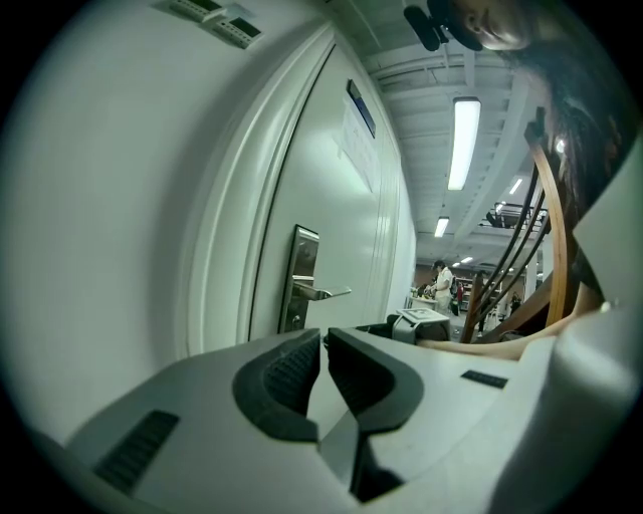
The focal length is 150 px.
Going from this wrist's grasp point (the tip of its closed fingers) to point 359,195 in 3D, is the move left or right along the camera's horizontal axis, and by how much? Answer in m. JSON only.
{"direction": "right", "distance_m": 0.123}

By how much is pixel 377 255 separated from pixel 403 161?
4.905ft

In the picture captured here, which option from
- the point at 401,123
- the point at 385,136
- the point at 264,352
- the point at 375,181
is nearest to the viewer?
the point at 264,352

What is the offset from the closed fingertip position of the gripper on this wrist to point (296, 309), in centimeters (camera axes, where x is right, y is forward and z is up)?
(-6.2, 19.1, -6.0)

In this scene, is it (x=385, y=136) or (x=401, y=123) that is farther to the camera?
(x=401, y=123)

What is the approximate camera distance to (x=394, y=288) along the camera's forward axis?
4.441 ft

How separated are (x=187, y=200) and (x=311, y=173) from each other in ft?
0.825

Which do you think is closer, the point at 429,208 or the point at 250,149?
the point at 250,149

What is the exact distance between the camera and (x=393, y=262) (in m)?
0.995

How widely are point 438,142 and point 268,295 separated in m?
2.064

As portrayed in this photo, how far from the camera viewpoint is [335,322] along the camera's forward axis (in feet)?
1.523

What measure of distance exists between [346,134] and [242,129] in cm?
38.9

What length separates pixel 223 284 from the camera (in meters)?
0.178

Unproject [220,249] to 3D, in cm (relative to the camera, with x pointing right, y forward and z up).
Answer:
(-12.8, 16.9, 0.7)

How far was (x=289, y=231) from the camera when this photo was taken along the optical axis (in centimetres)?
28.3

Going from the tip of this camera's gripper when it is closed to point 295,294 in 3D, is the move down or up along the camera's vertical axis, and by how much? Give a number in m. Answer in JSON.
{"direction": "down", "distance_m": 0.026}

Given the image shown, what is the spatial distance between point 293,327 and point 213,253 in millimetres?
220

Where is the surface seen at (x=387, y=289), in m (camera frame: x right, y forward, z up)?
(0.443, 0.981, -0.239)

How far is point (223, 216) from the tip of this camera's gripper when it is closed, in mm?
175

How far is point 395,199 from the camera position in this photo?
3.299 ft

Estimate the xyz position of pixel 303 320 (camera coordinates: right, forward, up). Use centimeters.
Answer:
(-4.2, 32.1, -14.7)

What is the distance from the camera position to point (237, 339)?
0.206 metres

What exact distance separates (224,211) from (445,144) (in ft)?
6.826

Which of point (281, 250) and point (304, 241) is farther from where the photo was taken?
point (304, 241)

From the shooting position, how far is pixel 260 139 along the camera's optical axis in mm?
190

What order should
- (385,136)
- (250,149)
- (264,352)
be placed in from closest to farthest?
(264,352)
(250,149)
(385,136)

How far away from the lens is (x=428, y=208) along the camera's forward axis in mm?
2599
